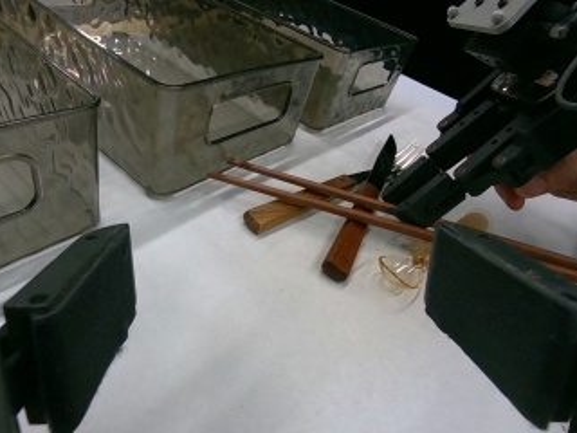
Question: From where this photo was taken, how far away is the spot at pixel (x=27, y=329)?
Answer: Around 5.9cm

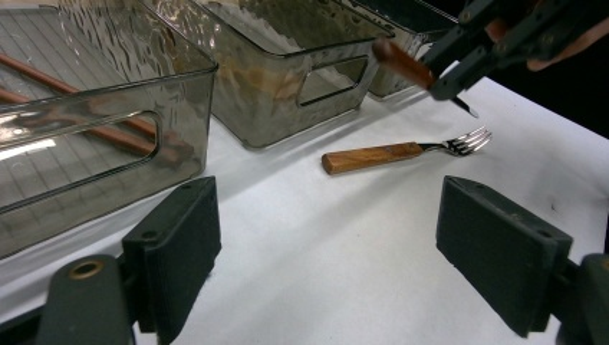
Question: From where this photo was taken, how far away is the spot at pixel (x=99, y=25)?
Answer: Around 24.1cm

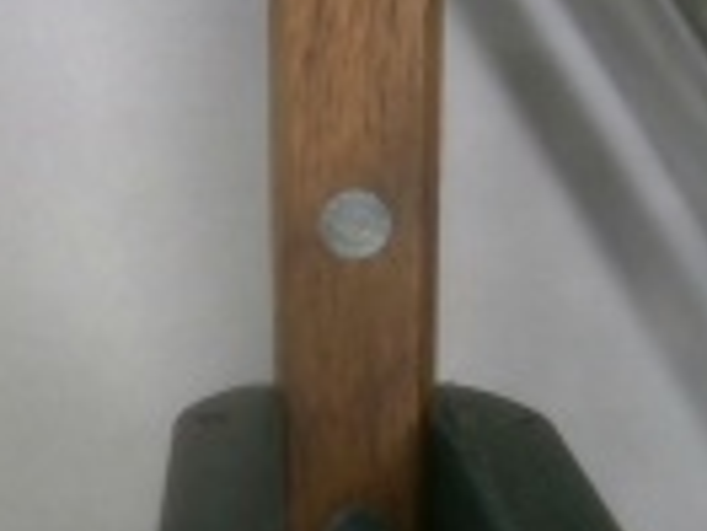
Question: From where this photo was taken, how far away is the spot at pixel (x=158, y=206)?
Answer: Around 14.4cm

